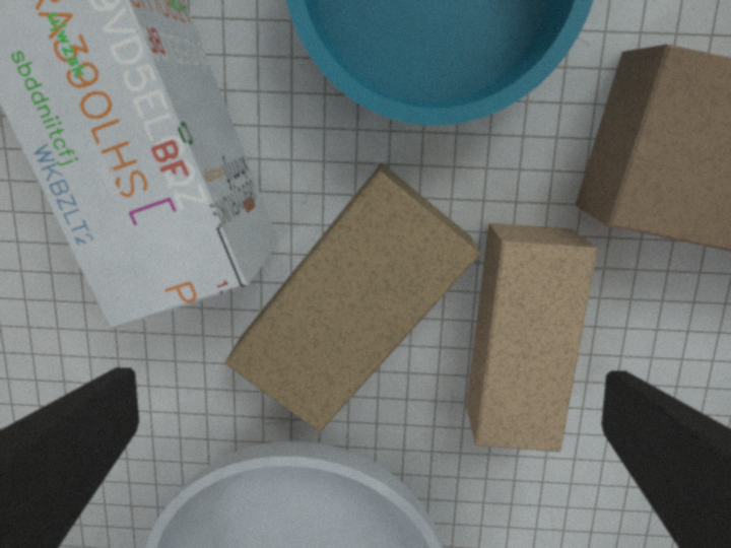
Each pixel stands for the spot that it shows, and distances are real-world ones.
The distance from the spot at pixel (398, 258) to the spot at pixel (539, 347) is 1.8 inches.
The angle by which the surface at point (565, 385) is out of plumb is 89°.
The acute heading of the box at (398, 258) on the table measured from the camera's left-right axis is 51°.
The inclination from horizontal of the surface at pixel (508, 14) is 0°.
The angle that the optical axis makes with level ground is 73°.
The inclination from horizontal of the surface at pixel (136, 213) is 0°.
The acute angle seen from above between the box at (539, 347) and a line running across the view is 86°.
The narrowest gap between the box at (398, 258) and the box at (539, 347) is 0.2 inches.
